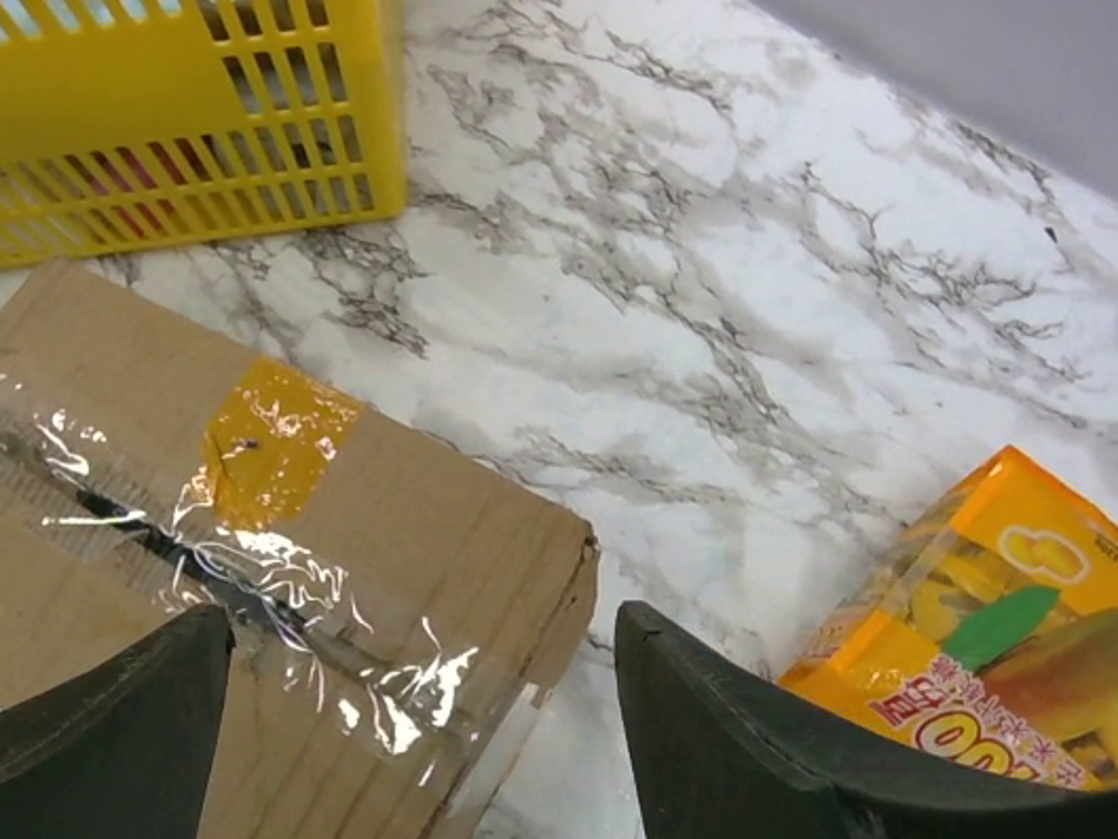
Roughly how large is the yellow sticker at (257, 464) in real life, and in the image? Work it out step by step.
Real size ~ 6.1 cm
Edges: (224, 520), (310, 377)
Apparent size = sqrt((310 - 224)**2 + (520 - 377)**2) = 167 px
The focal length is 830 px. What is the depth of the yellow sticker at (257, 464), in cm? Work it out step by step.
Distance from the camera = focal length * real size / apparent size = 830 * 6.1 / 167 = 30.3 cm
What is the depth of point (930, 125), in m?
0.507
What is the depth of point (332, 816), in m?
0.257
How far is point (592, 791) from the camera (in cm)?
42.1
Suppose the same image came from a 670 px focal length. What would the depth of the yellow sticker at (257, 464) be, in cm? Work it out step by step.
Distance from the camera = focal length * real size / apparent size = 670 * 6.1 / 167 = 24.5 cm
